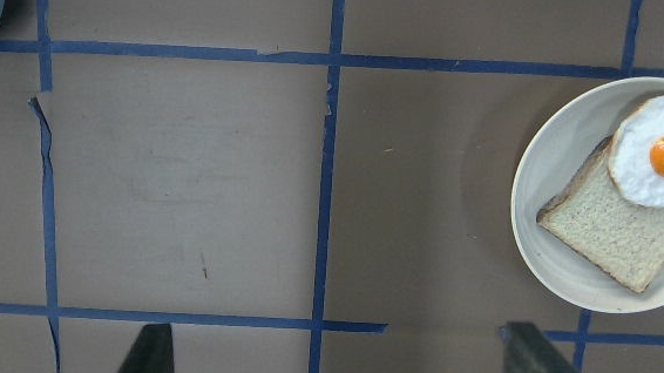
Vertical direction only, in the image: which way is the bread @ <618, 234> from the fried egg @ <636, 156>, up or down?
[a] up
[b] down
Answer:
[b] down
which side of the image does the bread @ <618, 234> need to move toward to line up with the gripper?
[a] right
[b] left
Answer:
[b] left
is the fried egg @ <636, 156> on the left or right of the robot's hand in this shot?
[a] right
[b] left
Answer:
[a] right
Would a 70 centimetres advance along the gripper axis leave the fingertips short of the level of the fried egg @ <636, 156>?
[a] No
[b] Yes
Answer:
[a] No
